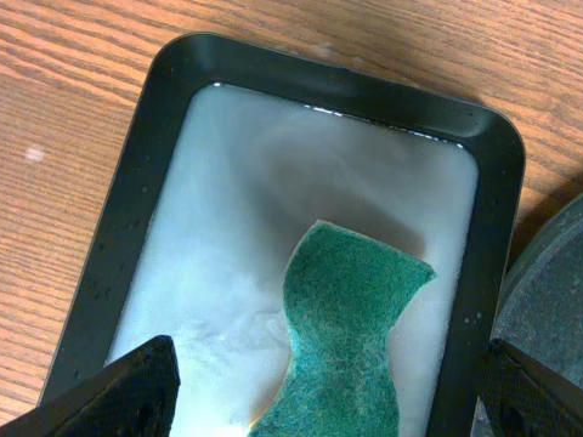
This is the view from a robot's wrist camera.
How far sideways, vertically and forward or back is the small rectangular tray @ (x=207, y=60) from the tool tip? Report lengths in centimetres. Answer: 6 left / 6 up / 15 forward
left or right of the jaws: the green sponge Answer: right
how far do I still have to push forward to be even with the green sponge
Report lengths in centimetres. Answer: 8
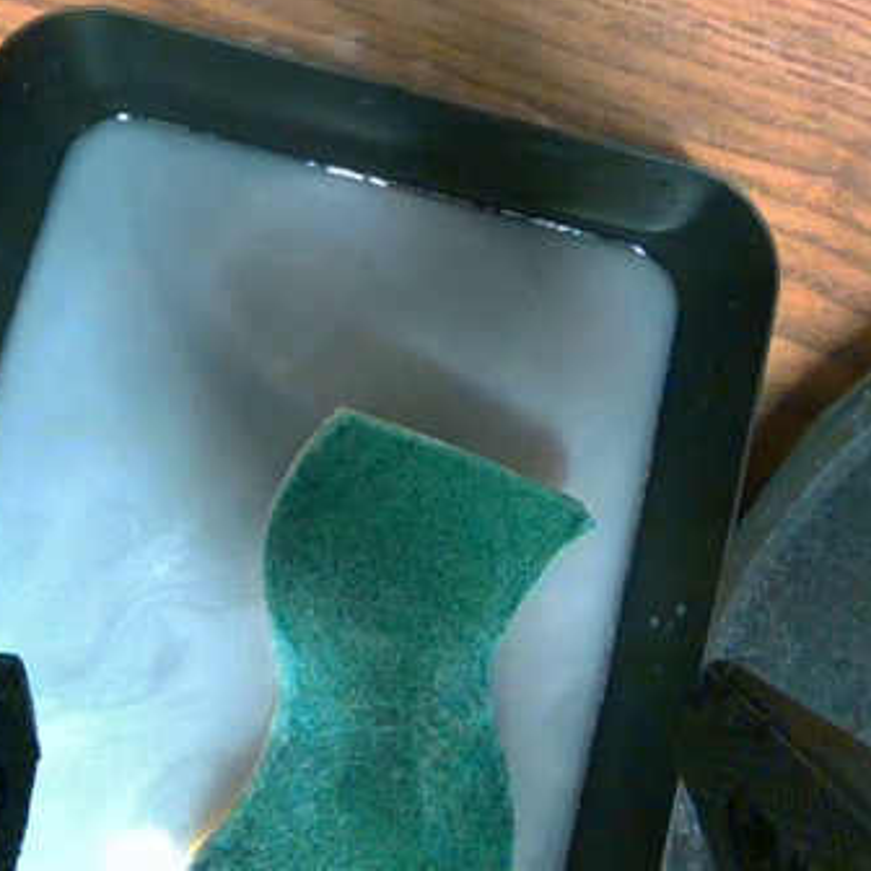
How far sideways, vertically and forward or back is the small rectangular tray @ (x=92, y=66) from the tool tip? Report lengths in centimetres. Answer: 7 left / 6 up / 15 forward
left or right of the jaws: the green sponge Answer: right
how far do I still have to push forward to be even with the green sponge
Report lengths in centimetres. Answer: 9
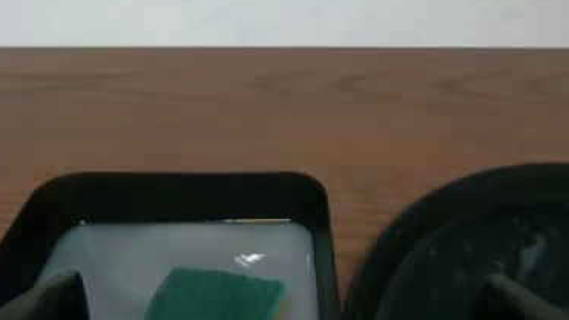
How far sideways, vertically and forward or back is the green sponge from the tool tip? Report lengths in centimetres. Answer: 3 left / 12 down / 11 forward
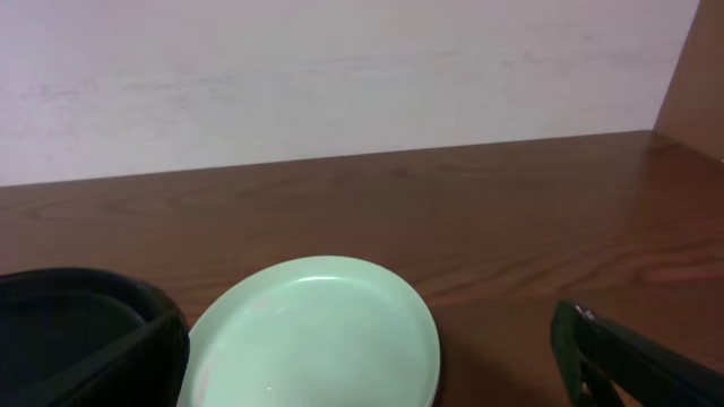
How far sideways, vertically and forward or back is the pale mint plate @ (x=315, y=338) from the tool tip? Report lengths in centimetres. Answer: 4 left / 15 down / 15 forward
